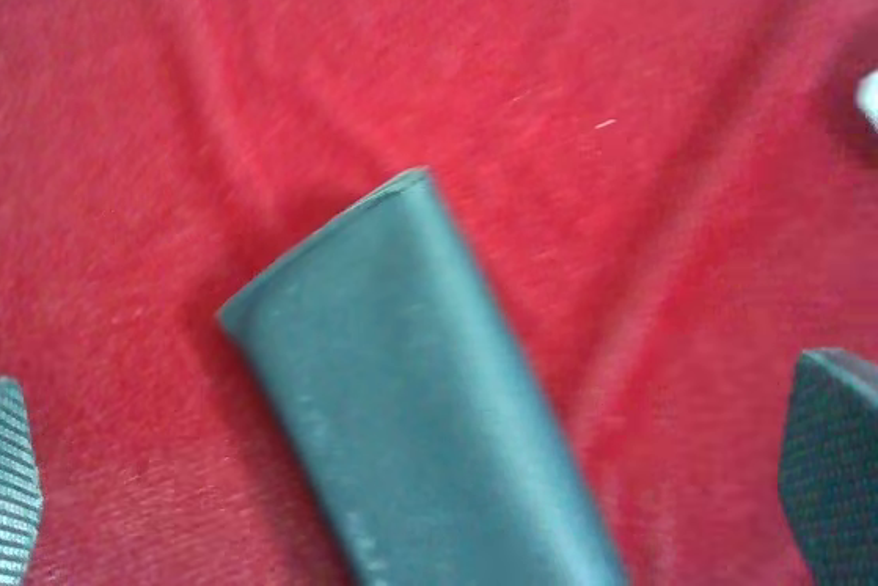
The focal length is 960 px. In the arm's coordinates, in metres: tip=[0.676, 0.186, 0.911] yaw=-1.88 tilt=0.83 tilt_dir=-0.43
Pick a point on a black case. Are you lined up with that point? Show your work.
Black case: pixel (421, 399)
Going straight down, the gripper lands at: (323, 544)
Gap right in the image ≈ 0.023 m
Gap up in the image ≈ 0.030 m
Image right, in the arm's axes = (cos(yaw), sin(yaw)) = (cos(-1.88), sin(-1.88)) = (-0.304, -0.953)
Image up, in the arm's axes = (-sin(yaw), cos(yaw)) = (0.953, -0.304)
Move = gap right * image right + gap up * image up = 0.023 * (-0.304, -0.953) + 0.030 * (0.953, -0.304) = (0.022, -0.031) m
New position = tip + move = (0.676, 0.186) + (0.022, -0.031) = (0.698, 0.155) m
Length of the move = sqrt(0.022^2 + (-0.031)^2) = 0.038 m
Lined up (within 0.02 m)? 0.038 >= 0.02, so no
